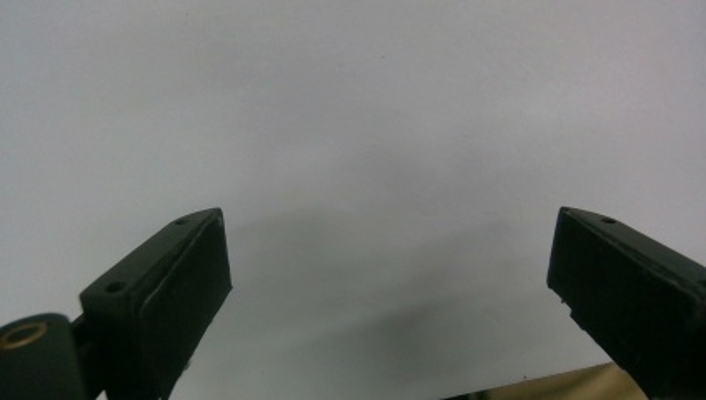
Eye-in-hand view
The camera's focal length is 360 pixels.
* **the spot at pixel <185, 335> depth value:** 7.3 cm
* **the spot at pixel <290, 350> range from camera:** 15.3 cm
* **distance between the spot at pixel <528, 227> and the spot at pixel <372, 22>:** 10.3 cm
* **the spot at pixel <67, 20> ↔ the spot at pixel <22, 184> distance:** 6.2 cm
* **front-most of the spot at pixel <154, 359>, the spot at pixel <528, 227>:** the spot at pixel <154, 359>
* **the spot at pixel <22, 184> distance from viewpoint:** 13.3 cm
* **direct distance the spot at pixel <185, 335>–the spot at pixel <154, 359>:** 1.1 cm
